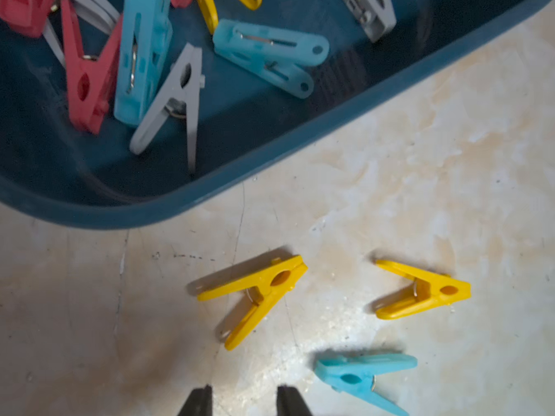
Input: Suppose the photo is turned upside down. Does the teal clothespin at pixel (269, 51) end up nearer the bottom than the yellow clothespin at pixel (269, 282)?
Output: Yes
Input: If the camera were pointing due south, would the red clothespin at pixel (90, 73) be east or west of the teal clothespin at pixel (269, 51)?
Output: East
Input: Should an alarm that triggers when the red clothespin at pixel (90, 73) is right of the gripper in the camera view stay silent?
Output: Yes
